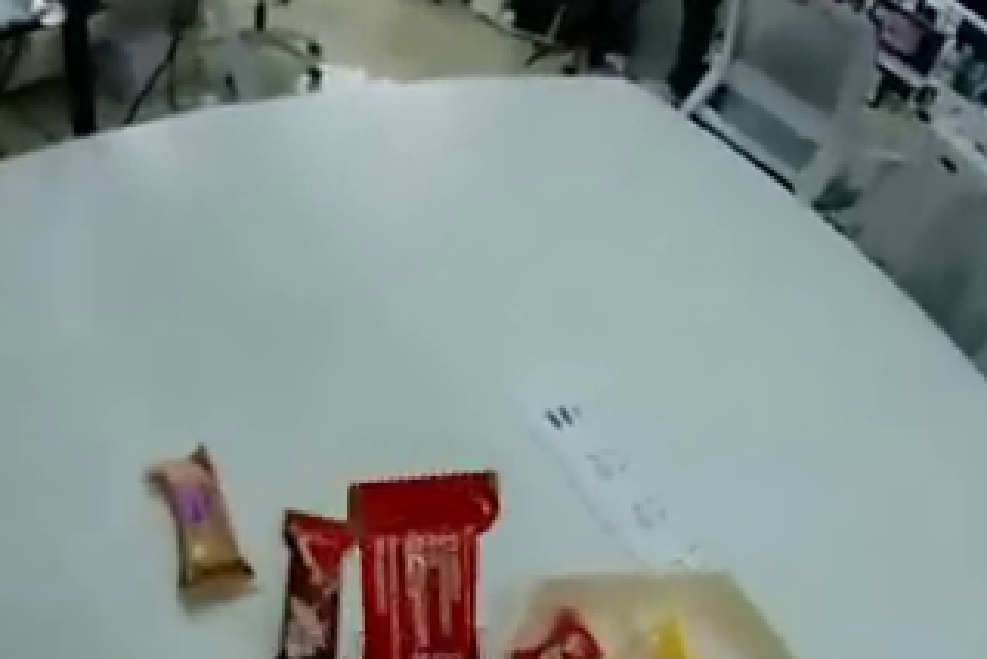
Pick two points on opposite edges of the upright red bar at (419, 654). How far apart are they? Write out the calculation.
True size ≈ 2.5 cm
Opposite edges: (363, 654), (478, 654)
Size in the image = 478 − 363 = 115 px
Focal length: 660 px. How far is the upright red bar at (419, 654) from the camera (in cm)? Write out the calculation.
Distance from the camera = focal length × true size ÷ size in the image = 660 × 2.5 ÷ 115 = 14.3 cm
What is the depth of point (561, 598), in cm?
30.5
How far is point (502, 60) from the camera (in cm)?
297.9
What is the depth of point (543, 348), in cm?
45.6
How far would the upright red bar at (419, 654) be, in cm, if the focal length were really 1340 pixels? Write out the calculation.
Distance from the camera = focal length × true size ÷ size in the image = 1340 × 2.5 ÷ 115 = 29.1 cm
